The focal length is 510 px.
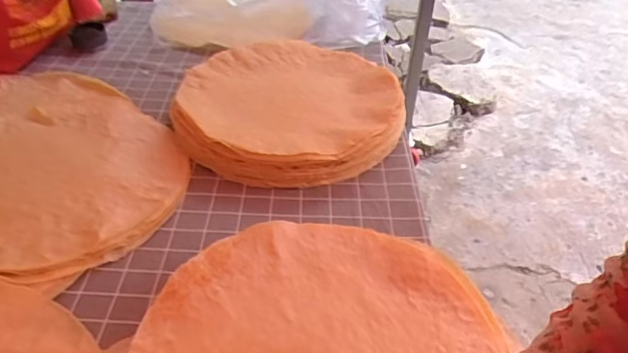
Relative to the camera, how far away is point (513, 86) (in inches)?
93.34

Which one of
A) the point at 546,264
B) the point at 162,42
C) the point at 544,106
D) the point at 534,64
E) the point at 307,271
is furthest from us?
the point at 534,64

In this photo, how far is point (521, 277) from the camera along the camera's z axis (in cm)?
153.1

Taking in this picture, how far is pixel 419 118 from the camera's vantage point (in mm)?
1982

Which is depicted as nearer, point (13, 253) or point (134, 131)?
point (13, 253)

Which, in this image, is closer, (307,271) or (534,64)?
(307,271)

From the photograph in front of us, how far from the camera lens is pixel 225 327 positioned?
50.8 cm

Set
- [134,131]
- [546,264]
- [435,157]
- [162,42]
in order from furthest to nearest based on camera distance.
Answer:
1. [435,157]
2. [546,264]
3. [162,42]
4. [134,131]

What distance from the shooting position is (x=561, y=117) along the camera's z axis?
2196 millimetres

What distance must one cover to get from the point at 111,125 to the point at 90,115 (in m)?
0.049

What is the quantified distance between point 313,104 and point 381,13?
443mm

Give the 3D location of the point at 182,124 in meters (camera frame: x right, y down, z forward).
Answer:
(-0.197, -0.078, 0.759)

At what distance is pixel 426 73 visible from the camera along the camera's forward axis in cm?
228.4

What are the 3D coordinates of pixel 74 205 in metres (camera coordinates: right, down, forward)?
(-0.308, 0.038, 0.649)

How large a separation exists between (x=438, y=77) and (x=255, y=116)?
1.639 m

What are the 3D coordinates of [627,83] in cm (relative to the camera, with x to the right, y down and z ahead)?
(150.7, -44.9, 243.2)

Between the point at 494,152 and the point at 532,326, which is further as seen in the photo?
the point at 494,152

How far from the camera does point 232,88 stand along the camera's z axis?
2.771 feet

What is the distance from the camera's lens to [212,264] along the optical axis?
555mm

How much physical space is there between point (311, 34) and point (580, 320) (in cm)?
87.0

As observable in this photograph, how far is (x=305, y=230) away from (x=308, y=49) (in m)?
0.441

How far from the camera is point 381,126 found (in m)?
0.731

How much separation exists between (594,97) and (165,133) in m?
2.164
